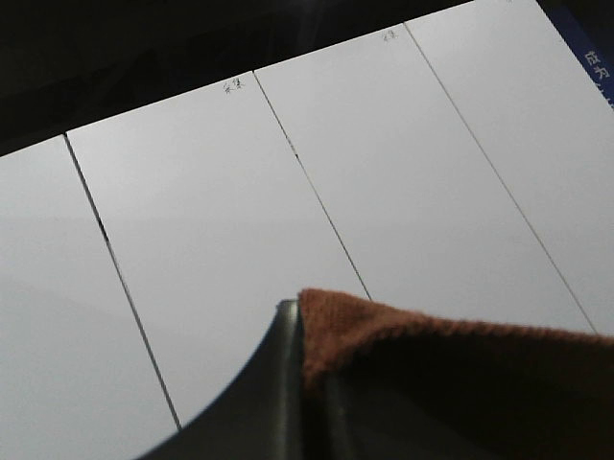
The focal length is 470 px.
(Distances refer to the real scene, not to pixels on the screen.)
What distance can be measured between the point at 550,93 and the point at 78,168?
1.026 meters

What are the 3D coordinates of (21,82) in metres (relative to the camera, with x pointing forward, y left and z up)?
(2.012, 1.193, 0.532)

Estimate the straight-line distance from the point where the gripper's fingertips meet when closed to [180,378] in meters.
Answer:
0.725

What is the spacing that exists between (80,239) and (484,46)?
96.3 centimetres

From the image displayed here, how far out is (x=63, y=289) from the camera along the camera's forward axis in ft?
2.589

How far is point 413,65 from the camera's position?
1074 millimetres

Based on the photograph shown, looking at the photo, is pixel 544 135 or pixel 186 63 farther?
pixel 186 63

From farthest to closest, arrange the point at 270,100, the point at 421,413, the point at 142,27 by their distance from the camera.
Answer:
the point at 142,27, the point at 270,100, the point at 421,413

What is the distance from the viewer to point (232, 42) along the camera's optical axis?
90.63 inches

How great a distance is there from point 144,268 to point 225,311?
16.0 centimetres

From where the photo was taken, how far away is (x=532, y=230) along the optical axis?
0.980m

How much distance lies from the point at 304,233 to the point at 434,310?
283mm

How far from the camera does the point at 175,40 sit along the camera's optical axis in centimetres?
214.8

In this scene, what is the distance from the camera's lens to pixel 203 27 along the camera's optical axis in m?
2.145

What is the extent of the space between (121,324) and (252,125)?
17.54 inches

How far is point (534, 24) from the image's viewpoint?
45.94 inches

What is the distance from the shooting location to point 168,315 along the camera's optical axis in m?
0.803

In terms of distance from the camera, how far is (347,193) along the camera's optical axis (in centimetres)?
94.2

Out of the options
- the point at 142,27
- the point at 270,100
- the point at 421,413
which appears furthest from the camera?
the point at 142,27

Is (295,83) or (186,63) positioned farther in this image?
(186,63)

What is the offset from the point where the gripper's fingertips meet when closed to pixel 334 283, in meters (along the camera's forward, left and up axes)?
(0.753, -0.054, -0.105)

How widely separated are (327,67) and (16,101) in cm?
167.1

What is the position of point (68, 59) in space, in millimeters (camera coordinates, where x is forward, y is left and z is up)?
(2012, 995, 629)

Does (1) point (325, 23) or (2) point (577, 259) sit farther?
(1) point (325, 23)

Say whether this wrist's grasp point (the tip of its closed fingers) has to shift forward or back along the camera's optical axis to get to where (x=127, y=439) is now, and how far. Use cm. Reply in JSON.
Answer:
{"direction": "forward", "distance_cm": 61.0}

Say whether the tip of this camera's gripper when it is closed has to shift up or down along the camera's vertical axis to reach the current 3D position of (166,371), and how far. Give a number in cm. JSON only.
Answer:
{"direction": "down", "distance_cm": 23.2}

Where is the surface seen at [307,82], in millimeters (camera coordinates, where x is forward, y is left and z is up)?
(1013, -5, 270)
